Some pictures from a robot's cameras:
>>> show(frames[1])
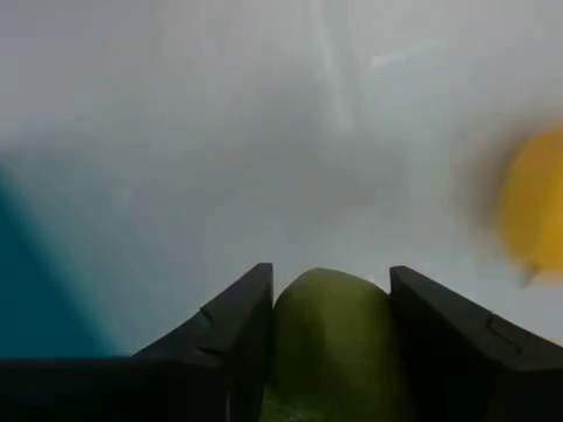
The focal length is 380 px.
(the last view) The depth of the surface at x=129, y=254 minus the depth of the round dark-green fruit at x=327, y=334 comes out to ten centimetres.
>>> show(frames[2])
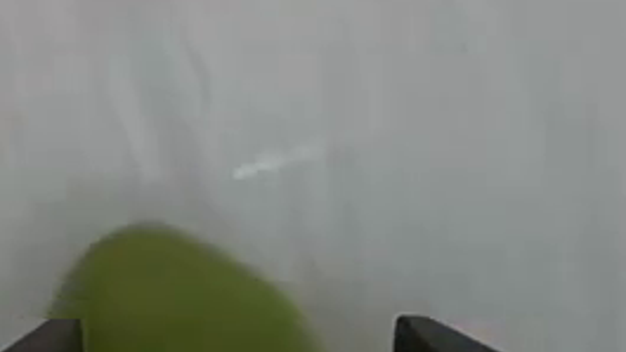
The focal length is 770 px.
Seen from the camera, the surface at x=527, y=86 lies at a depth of eighteen centimetres.
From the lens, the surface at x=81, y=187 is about fifteen centimetres away.
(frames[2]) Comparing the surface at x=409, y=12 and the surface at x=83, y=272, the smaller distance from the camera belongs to the surface at x=83, y=272.
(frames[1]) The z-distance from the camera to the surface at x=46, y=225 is eighteen centimetres.
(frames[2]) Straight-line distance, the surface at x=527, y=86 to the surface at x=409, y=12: three centimetres.
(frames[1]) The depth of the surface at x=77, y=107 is seventeen centimetres.
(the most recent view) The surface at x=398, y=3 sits seventeen centimetres from the camera.
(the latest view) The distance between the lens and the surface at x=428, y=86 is seventeen centimetres.
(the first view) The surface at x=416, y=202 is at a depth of eighteen centimetres.
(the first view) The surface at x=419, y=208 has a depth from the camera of eighteen centimetres.
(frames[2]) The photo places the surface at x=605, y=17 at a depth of eighteen centimetres.
